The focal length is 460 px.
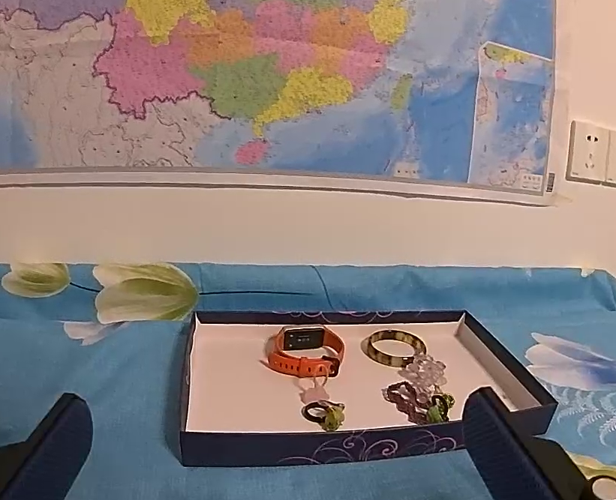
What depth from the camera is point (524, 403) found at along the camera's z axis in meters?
0.366

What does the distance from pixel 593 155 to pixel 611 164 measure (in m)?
0.050

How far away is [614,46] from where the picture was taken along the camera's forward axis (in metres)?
0.563

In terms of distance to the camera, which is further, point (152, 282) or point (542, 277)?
point (542, 277)

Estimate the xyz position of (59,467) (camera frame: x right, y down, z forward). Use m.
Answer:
(-0.054, 0.048, 0.082)

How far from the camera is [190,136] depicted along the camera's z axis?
491mm

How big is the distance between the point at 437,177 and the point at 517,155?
0.129m

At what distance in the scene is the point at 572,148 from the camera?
0.590m

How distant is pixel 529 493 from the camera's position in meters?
0.073

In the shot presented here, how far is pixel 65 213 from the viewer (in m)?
0.484

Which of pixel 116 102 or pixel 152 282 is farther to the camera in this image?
pixel 152 282

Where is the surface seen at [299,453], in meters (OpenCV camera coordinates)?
(-0.004, 0.137, 0.290)

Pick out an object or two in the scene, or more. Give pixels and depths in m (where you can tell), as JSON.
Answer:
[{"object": "green ornament", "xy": [323, 415], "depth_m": 0.347}, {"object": "pale clear bead bracelet", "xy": [426, 372]}, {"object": "green-and-brown bangle", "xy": [392, 344]}, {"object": "orange watch", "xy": [306, 348]}, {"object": "dark purple bead bracelet", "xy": [404, 400]}]

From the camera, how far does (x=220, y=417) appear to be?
0.334 m

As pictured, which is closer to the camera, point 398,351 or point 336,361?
point 336,361

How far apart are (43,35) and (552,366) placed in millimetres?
672

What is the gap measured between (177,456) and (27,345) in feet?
0.707

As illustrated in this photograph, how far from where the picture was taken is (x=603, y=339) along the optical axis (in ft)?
1.650
